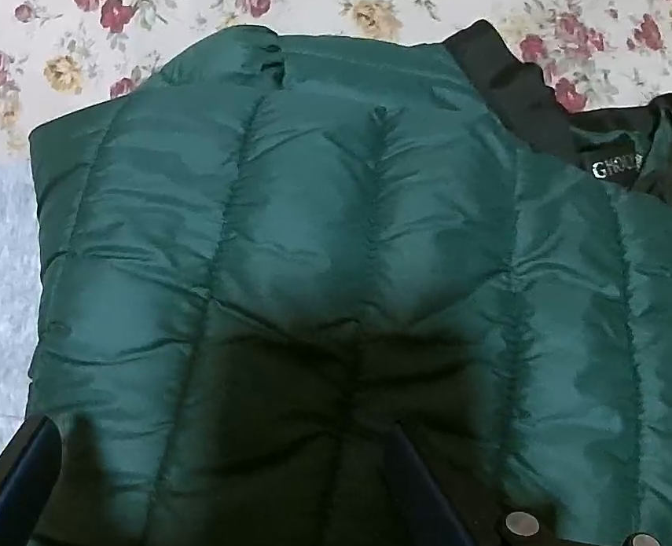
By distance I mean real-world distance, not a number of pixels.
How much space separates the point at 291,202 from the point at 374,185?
28mm

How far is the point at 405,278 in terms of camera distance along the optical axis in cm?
14.4

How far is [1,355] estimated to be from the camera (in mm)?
175

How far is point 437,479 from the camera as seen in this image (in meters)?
0.09

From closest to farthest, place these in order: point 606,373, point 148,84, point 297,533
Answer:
point 297,533 → point 606,373 → point 148,84

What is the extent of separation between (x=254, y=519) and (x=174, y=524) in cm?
2.2

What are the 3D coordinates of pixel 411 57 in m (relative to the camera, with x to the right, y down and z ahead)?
(0.037, -0.095, 0.200)

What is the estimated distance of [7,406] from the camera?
16.3 cm

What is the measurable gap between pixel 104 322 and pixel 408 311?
8.8 cm

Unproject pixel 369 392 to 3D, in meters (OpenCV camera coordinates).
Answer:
(0.010, 0.033, 0.132)

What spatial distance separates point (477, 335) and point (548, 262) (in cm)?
3.8

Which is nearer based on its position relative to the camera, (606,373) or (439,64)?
(606,373)

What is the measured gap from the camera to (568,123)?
0.20m

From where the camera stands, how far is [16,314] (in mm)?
187

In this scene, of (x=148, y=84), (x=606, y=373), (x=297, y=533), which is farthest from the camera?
(x=148, y=84)

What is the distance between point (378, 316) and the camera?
0.458ft

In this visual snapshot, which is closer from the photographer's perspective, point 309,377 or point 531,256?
point 309,377

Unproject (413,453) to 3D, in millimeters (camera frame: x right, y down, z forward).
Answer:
(18, 39, 101)

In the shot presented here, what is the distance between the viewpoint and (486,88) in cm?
19.9

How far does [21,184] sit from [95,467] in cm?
16.2

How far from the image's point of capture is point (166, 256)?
136 mm

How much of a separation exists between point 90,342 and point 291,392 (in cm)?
6.0

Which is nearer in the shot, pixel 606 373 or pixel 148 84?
pixel 606 373
